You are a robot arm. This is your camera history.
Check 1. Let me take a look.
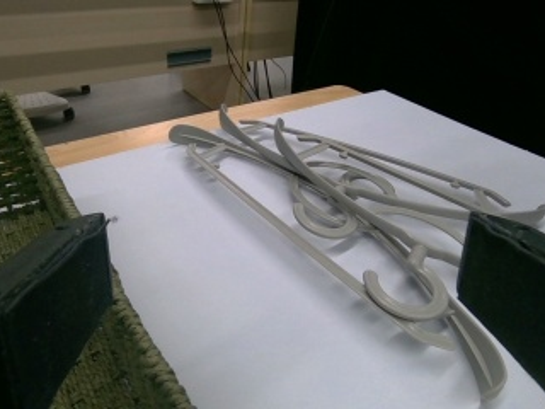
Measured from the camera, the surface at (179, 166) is 0.439 meters away.
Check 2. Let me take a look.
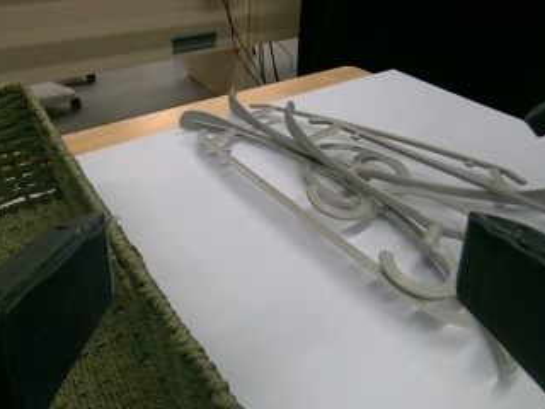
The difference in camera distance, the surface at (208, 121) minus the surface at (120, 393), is 0.253 meters.
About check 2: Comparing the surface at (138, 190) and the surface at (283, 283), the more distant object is the surface at (138, 190).
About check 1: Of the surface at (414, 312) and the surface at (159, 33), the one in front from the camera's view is the surface at (414, 312).
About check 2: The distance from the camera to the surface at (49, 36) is 1.172 meters.
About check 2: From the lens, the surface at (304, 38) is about 1.560 meters away.
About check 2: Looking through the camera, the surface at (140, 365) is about 0.232 meters away.
